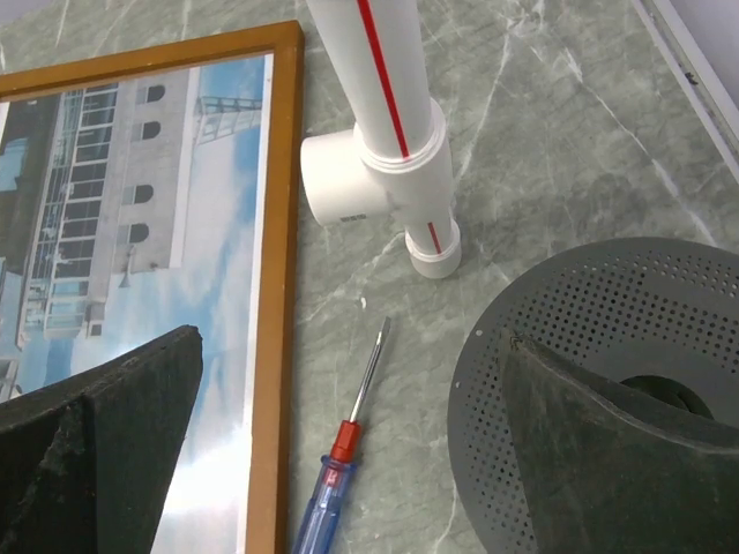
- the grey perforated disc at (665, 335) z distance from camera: 25.1 centimetres
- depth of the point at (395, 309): 35.3 centimetres
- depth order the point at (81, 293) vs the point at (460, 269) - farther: the point at (81, 293)
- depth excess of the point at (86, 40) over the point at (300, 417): 14.9 centimetres
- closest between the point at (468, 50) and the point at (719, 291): the point at (719, 291)
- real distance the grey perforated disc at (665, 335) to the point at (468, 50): 26.4 centimetres
